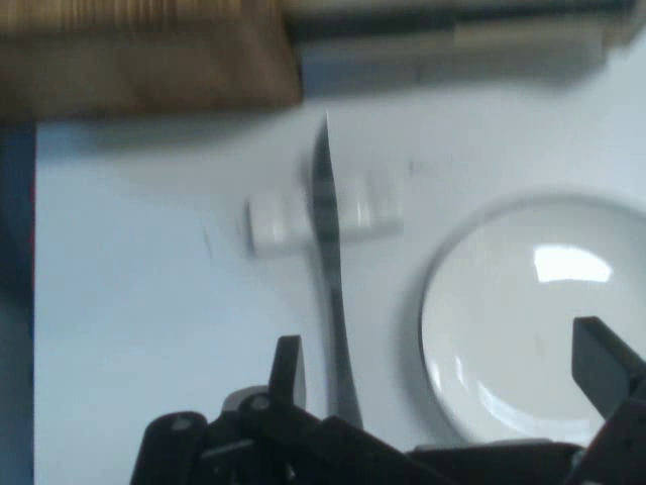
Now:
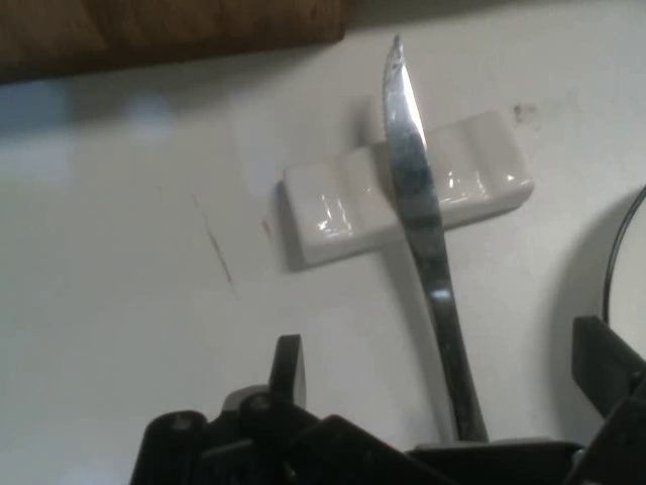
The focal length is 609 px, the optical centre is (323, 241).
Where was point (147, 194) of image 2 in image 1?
[166, 202]
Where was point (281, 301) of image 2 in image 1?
[241, 278]
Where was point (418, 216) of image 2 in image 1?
[326, 235]
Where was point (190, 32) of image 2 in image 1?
[199, 101]
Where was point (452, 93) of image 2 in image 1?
[369, 150]
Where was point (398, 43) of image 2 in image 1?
[334, 116]
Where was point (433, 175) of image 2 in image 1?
[339, 209]
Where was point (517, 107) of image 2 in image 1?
[411, 163]
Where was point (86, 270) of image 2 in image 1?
[126, 247]
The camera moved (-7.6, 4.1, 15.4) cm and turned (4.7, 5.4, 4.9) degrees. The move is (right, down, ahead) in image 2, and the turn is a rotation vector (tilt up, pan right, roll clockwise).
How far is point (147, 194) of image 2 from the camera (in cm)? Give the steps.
Same point in image 1: (166, 202)
Lens distortion: small
Corrected for the turn = (166, 202) rotated by (-4.7, -5.4, -4.9) degrees = (103, 268)
Shift in y = 268 - 194 = 74 px
Pixels from centre = 268 - 241 = 27 px
Depth = (focal length · move down - pixels from centre · move ahead) / shift = (609 · 4.1 - 27 · 15.4) / 74 = (2496.9 - 415.8) / 74 = 2081.1 / 74 = 28.1 cm
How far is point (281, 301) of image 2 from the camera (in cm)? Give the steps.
Same point in image 1: (241, 278)
Lens distortion: small
Corrected for the turn = (241, 278) rotated by (-4.7, -5.4, -4.9) degrees = (186, 339)
Shift in x = 186 - 281 = -95 px
Pixels from centre = 186 - 323 = -137 px
Depth = (focal length · move right - pixels from centre · move ahead) / shift = (609 · (-7.6) - (-137) · 15.4) / (-95) = (-4628.4 - (-2109.8)) / (-95) = -2518.6 / (-95) = 26.5 cm
